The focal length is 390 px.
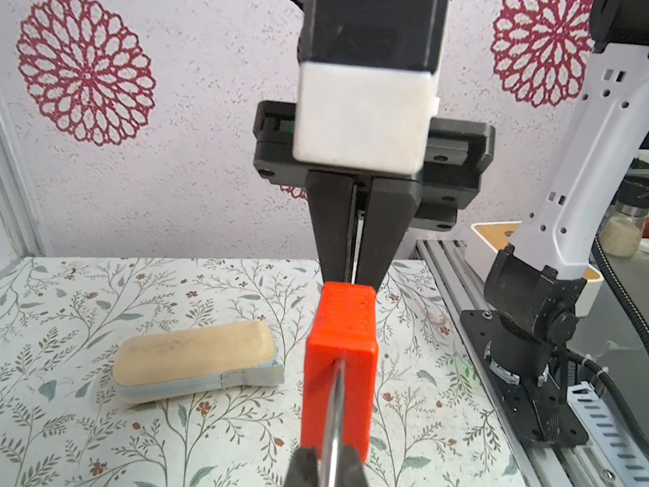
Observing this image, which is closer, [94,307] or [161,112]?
[94,307]

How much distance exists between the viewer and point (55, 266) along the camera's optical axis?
65.4 centimetres

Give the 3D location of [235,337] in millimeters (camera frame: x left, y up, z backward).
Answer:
(105, -103, -452)

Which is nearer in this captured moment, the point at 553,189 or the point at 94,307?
the point at 553,189

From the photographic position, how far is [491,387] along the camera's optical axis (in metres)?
0.459

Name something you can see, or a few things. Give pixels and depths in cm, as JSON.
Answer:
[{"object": "shackle", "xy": [334, 429], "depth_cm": 9.0}]

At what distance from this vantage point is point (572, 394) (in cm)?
45.4

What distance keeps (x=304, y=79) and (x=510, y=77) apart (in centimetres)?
66.2

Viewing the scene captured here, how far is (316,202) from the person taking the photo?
158 mm

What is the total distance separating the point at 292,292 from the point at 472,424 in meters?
0.303

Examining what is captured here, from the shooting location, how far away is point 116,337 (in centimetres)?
51.7

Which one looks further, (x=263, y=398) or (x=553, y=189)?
(x=263, y=398)

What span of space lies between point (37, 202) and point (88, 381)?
40.9 cm

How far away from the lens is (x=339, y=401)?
3.97 inches

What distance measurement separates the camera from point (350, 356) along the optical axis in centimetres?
11.2

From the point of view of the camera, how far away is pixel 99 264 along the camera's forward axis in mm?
661

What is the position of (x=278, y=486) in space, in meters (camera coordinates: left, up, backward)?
(0.043, -0.209, -0.357)

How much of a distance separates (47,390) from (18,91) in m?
0.459
